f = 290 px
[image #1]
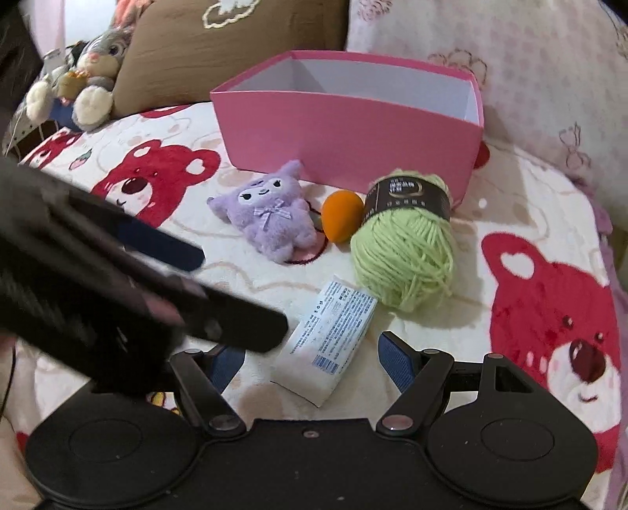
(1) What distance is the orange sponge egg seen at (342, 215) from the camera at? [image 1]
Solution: 24.4 cm
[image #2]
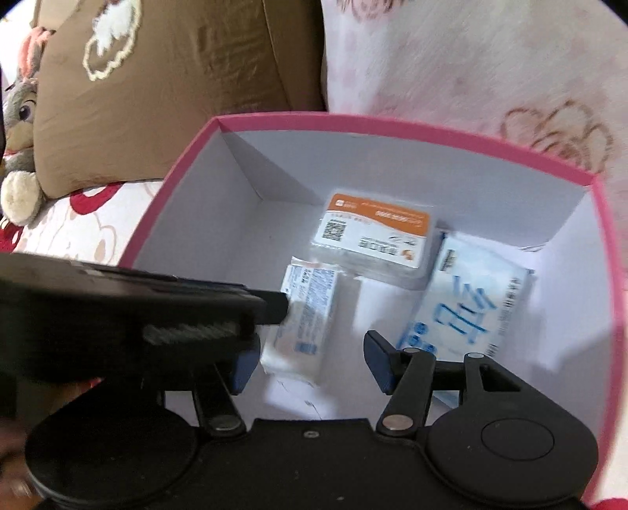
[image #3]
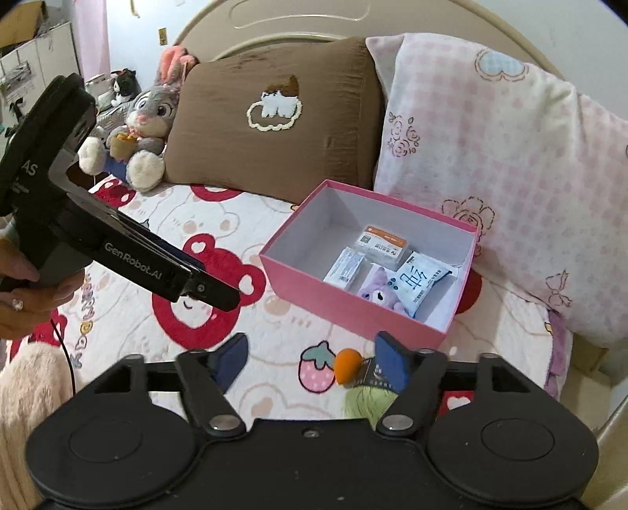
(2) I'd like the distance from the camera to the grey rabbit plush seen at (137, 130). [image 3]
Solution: 69.3 cm
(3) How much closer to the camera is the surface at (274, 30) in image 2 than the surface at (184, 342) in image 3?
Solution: 29.2 cm
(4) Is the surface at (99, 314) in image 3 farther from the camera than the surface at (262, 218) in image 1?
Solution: yes
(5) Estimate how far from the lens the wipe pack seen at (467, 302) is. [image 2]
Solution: 17.8 cm
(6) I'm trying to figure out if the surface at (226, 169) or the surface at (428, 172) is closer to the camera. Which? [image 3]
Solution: the surface at (428, 172)
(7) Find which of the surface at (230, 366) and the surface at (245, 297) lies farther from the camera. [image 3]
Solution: the surface at (245, 297)
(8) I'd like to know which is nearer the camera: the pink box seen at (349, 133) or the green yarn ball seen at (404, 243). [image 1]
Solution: the green yarn ball
